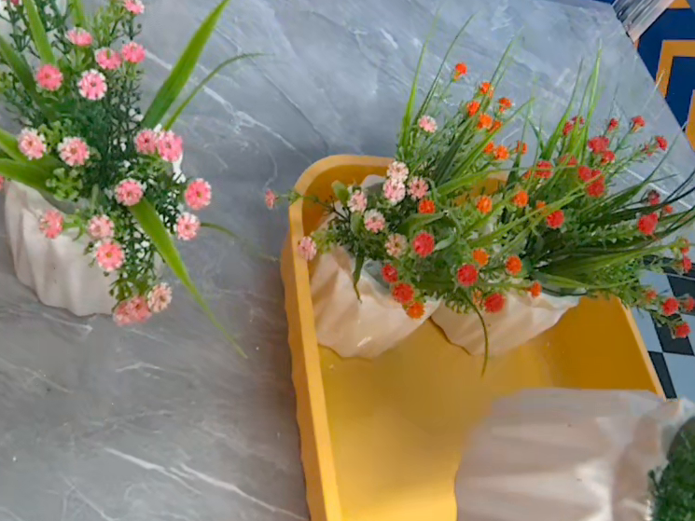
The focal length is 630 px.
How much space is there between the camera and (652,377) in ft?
1.40

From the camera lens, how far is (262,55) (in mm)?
524

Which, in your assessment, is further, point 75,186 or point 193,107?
point 193,107

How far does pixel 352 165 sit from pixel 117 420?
0.20 m

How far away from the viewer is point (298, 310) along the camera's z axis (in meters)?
0.35

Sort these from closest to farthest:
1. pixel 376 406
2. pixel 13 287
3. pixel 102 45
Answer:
1. pixel 102 45
2. pixel 13 287
3. pixel 376 406

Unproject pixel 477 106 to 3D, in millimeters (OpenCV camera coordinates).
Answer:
(66, -74, 317)

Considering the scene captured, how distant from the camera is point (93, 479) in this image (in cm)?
33.0

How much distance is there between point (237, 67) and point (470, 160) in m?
0.26

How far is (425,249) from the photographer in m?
0.27

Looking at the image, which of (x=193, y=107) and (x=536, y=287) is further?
(x=193, y=107)

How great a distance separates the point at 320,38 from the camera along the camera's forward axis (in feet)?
1.85

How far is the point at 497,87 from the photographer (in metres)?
0.64

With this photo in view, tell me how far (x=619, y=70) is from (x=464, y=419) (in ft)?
1.71

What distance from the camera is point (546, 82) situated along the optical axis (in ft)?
2.23

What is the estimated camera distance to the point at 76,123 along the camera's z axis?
260 mm

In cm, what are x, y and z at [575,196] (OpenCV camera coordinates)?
(12.7, -3.4, 34.9)

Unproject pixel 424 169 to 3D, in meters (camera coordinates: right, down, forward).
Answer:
(0.039, -0.044, 0.319)

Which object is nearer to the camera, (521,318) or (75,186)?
(75,186)

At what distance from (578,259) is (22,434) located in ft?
1.04

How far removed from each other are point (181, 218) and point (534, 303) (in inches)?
9.50

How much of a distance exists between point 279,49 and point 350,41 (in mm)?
77

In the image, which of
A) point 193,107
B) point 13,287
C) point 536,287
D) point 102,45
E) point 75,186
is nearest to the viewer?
point 75,186
